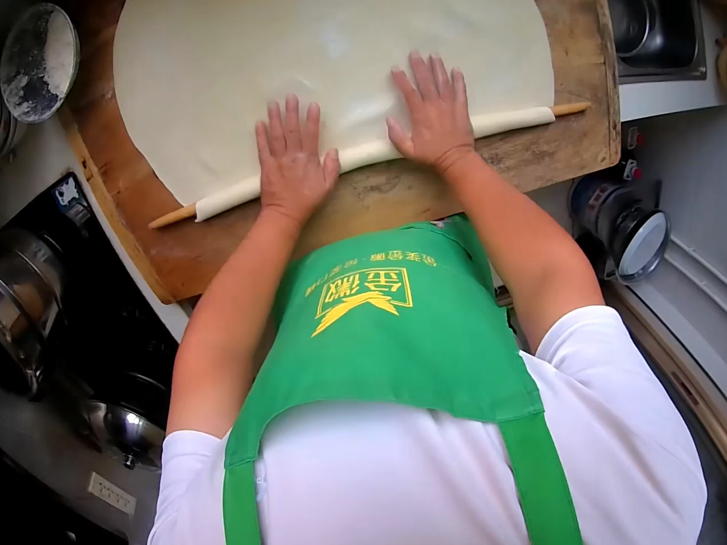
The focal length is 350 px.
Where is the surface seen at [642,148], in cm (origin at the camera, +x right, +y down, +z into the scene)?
(110.4, -46.5, 100.4)

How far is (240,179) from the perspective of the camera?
1.620 feet

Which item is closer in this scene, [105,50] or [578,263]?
[578,263]

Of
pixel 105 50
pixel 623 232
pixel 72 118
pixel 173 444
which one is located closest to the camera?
pixel 173 444

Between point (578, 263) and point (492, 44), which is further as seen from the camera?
point (492, 44)

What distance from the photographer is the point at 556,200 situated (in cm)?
153.4

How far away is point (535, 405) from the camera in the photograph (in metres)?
0.192

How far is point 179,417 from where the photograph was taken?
11.25 inches

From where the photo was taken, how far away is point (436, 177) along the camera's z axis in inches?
21.63

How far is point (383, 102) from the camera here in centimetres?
46.2

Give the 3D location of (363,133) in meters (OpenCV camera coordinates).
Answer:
(-0.001, -0.198, 0.480)

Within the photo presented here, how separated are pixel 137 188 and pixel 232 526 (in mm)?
517

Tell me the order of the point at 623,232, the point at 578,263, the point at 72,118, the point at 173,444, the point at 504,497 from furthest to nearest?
1. the point at 623,232
2. the point at 72,118
3. the point at 578,263
4. the point at 173,444
5. the point at 504,497

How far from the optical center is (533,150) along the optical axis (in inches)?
21.27

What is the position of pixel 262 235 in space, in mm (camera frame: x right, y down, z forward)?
(-127, -46, 430)

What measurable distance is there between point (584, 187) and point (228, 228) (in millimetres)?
1464

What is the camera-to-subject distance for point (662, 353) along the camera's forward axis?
106.1cm

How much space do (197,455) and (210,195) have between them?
393 millimetres

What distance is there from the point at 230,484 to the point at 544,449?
0.664 feet

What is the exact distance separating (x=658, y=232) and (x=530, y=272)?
1162 millimetres

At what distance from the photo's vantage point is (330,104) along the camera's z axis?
0.459m

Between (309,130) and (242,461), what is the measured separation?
402mm
